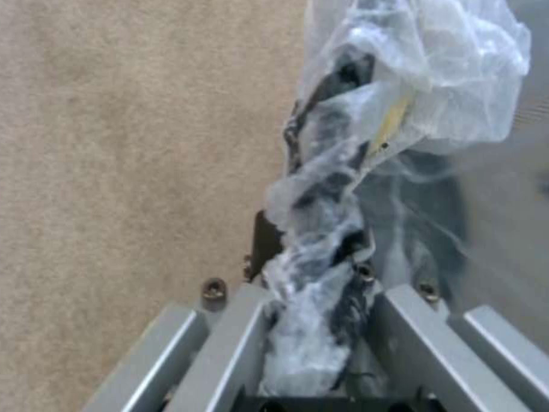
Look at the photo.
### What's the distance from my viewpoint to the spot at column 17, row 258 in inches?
12.3

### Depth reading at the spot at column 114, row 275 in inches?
12.5

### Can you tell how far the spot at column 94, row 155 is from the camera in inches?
13.1

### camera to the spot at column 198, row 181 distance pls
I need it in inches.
13.2

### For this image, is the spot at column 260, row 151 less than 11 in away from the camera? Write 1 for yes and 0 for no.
0

